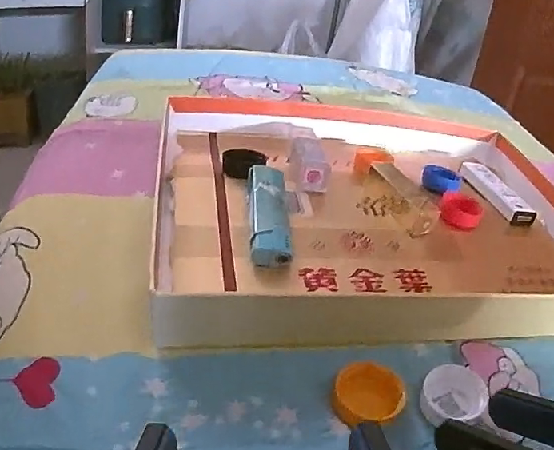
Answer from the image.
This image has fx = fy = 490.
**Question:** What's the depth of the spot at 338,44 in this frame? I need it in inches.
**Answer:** 64.5 in

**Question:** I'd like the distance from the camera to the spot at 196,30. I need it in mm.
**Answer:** 1980 mm

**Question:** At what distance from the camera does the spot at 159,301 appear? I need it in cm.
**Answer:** 19.0 cm

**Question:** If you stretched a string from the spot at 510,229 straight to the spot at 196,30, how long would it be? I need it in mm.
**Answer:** 1918 mm

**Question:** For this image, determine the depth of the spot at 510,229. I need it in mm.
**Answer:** 335 mm

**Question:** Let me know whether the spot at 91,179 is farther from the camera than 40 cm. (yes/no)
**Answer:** no

